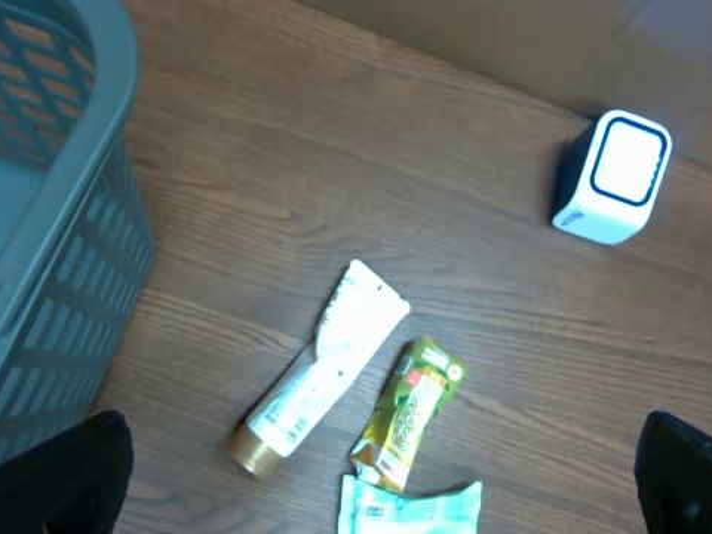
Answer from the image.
Q: What's the left-right separation from the fingertips to the grey basket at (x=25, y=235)? Roughly is fine. Tell me briefly.
A: 14 cm left to line up with the grey basket.
Q: Distance of the packet at (x=427, y=377) from the gripper fingertips? Roughly is fine. Answer in a sentence.
A: It measures 35 cm.
Q: what's the forward distance to the grey basket from the fingertips along the gripper's axis
Roughly is fine. Answer in a sentence.
A: I'd say 11 cm.
